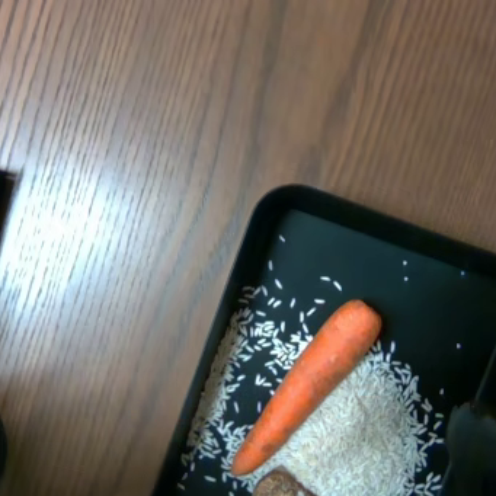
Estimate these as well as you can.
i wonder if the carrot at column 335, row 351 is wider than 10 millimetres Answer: Yes.
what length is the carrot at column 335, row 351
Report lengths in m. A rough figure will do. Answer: Maybe 0.14 metres.
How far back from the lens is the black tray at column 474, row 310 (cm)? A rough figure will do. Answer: About 30 centimetres from the camera.
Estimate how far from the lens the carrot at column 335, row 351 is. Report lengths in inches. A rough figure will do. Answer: Roughly 11 inches from the viewpoint.
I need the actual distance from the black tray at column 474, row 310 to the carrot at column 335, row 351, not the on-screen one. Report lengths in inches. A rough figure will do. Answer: That's roughly 4 inches.
